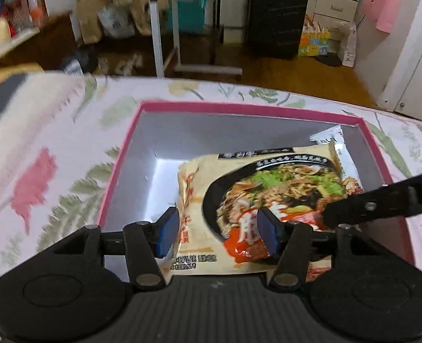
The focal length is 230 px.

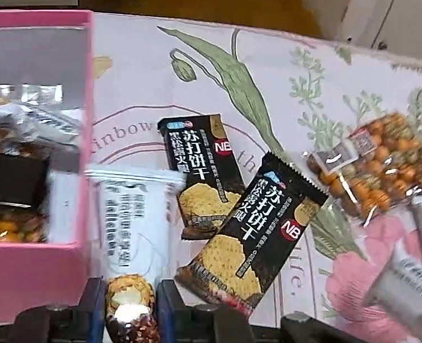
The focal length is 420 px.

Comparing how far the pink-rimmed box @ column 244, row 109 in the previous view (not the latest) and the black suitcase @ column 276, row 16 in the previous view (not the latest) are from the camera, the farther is the black suitcase.
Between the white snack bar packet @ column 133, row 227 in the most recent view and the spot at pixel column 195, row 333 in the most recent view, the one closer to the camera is the spot at pixel column 195, row 333 in the most recent view.
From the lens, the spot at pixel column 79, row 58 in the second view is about 0.322 m away.
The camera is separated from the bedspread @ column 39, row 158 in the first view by 0.360 m.
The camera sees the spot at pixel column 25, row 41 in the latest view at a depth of 0.300 m.
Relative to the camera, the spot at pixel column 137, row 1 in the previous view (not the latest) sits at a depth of 1.047 m.
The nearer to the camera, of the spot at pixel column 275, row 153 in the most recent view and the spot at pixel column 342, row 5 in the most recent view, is the spot at pixel column 275, row 153 in the most recent view.
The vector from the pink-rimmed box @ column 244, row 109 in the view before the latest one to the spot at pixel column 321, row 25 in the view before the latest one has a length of 1.648 m.
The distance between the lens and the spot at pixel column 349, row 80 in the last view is 0.489 m.
